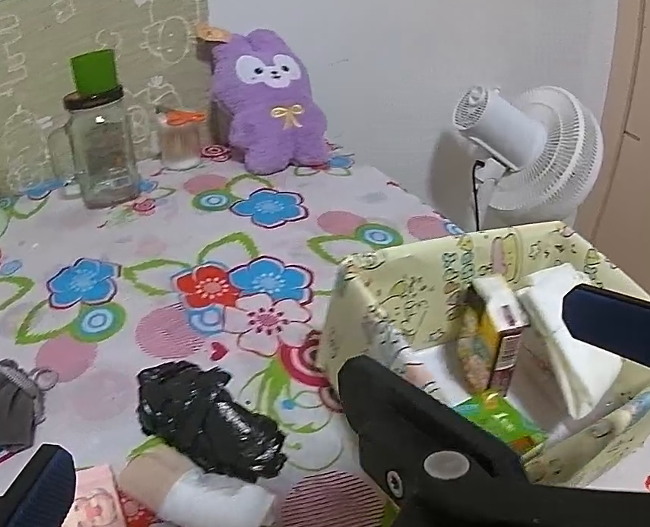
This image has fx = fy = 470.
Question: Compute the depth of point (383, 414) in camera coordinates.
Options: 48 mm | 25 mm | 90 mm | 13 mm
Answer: 90 mm

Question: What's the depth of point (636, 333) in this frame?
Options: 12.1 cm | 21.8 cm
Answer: 12.1 cm

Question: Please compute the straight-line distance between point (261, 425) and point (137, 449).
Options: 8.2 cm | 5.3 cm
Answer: 8.2 cm

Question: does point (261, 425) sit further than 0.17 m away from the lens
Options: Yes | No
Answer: Yes

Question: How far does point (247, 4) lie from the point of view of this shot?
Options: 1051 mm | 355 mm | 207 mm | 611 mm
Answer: 611 mm

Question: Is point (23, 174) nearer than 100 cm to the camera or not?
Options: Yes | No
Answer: Yes

